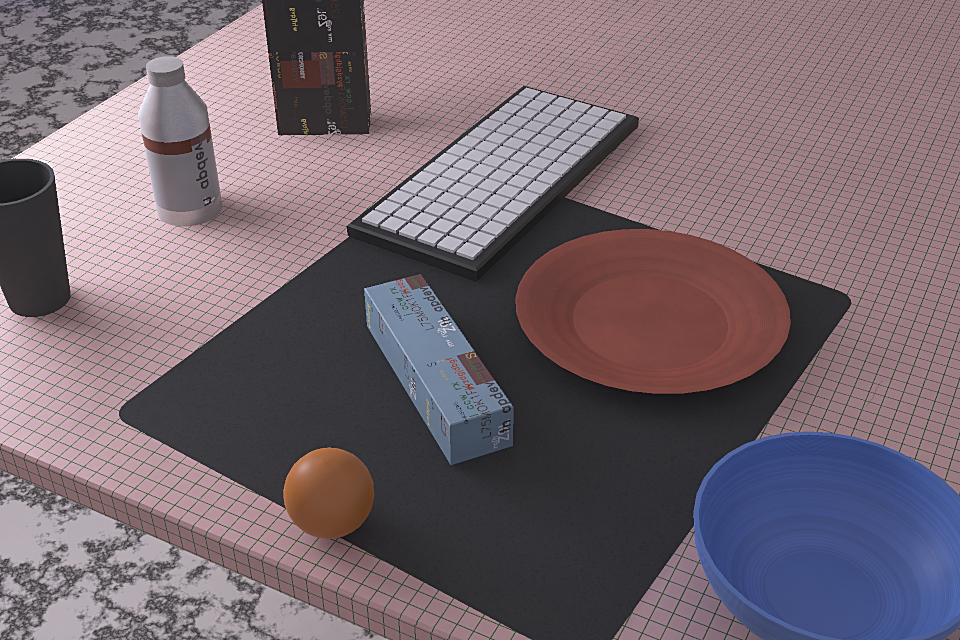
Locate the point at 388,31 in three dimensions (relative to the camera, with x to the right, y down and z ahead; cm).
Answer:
(-10.3, -32.5, 138.3)

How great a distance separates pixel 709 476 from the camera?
0.740 m

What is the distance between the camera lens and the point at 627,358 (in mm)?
916

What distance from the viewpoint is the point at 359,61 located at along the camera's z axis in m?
1.148

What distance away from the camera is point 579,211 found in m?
1.084

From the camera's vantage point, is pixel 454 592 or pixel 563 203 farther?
pixel 563 203

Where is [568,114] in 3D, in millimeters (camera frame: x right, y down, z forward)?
(86, -199, 1190)

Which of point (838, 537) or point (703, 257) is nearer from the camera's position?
point (838, 537)

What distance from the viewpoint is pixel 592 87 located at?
1.272m

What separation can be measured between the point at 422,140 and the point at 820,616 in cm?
63.2

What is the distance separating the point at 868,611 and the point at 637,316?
30.7 centimetres

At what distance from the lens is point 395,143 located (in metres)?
1.182

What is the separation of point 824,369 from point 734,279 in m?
0.111

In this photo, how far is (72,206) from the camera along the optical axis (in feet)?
3.593

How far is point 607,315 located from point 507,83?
1.346 feet

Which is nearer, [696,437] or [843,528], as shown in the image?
[843,528]

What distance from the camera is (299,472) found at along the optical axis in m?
0.756
